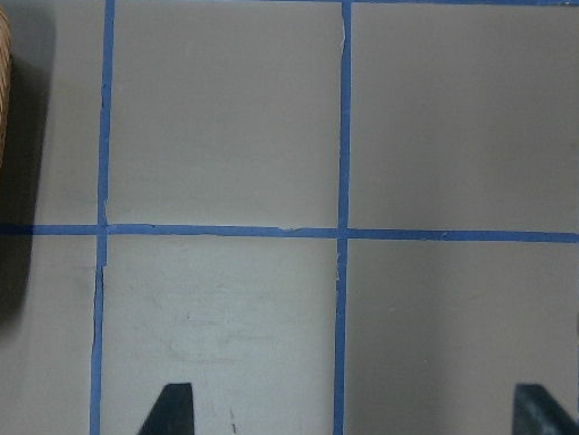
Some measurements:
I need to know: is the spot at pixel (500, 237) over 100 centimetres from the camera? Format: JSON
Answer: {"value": false}
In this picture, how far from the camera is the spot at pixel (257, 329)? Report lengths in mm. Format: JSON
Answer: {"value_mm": 528}
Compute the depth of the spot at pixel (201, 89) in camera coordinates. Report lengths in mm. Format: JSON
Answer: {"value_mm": 534}
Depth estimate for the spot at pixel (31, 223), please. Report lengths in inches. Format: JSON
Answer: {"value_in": 21.3}
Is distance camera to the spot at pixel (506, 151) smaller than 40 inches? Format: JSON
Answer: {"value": true}
